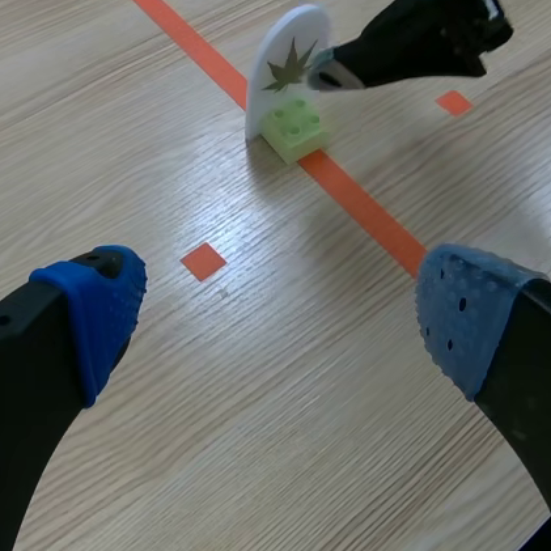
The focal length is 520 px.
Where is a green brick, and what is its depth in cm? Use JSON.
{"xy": [292, 131], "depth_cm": 32.3}
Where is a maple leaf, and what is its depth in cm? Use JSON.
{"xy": [289, 73], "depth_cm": 30.5}
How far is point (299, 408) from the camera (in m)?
0.261
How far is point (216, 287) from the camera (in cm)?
29.3
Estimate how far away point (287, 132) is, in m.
0.321
